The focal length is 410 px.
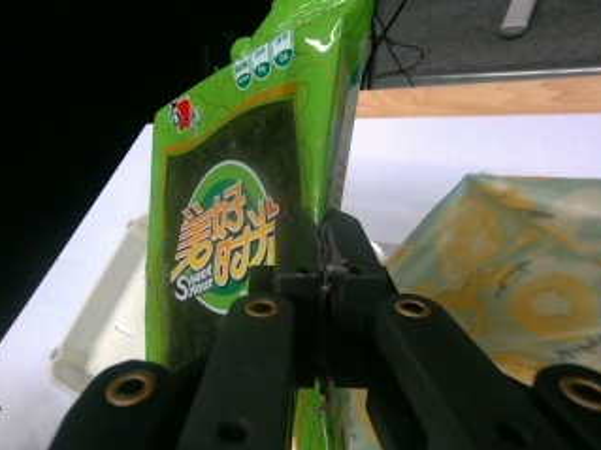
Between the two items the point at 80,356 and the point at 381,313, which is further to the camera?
the point at 80,356

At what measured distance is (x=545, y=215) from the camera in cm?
20.3

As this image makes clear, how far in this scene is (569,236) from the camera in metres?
0.206

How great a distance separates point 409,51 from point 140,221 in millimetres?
1262

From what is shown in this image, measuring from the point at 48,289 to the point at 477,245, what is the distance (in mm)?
550

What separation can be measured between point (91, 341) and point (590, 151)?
505 millimetres

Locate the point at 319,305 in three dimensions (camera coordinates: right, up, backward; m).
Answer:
(0.004, -0.016, -0.080)

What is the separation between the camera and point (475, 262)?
0.745 ft

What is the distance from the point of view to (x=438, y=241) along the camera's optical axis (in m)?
0.208

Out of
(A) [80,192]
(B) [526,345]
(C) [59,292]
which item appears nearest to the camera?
(B) [526,345]

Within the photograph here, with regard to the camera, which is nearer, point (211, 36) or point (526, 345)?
point (526, 345)

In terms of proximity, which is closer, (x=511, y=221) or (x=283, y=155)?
(x=283, y=155)

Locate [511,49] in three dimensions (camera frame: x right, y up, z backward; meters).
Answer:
(0.622, 0.519, -1.251)

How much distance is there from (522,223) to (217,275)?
16.5cm

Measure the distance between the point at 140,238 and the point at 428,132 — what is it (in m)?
0.341

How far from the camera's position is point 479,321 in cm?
27.8

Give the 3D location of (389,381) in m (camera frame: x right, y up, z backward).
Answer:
(0.015, -0.027, -0.071)

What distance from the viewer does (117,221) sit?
1.812 ft

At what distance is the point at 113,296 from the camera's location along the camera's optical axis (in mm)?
458

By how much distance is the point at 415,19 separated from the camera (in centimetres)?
151.3

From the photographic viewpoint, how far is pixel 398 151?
40.9 cm

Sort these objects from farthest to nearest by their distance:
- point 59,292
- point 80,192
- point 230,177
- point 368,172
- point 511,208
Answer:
point 80,192, point 59,292, point 368,172, point 511,208, point 230,177

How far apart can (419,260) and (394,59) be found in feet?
4.564
